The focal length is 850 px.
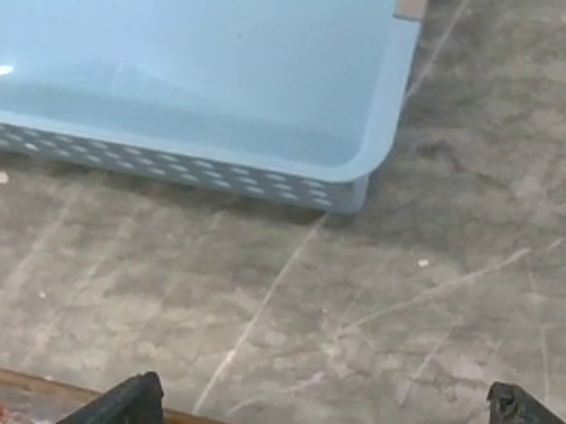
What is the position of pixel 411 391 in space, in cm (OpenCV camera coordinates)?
(5.6, 7.8, 35.9)

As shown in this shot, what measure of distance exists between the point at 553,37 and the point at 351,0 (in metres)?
0.096

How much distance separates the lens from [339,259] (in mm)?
378

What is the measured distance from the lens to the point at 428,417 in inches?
13.97

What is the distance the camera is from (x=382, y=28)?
0.400 meters

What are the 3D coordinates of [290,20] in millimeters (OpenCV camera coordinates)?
(5, -89, 408)

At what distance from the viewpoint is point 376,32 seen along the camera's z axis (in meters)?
0.400

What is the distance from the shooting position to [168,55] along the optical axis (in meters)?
0.413

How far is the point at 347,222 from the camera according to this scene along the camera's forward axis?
1.254ft

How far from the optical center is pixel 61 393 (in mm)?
350

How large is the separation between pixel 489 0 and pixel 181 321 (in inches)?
8.12

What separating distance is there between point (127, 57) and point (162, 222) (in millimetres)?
83

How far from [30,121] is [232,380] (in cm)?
13.7

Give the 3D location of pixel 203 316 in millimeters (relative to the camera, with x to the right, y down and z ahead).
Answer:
(-35, 47, 381)

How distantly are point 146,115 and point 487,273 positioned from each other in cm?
17.4

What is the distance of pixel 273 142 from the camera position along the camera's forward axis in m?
0.393

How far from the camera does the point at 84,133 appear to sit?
0.321 metres
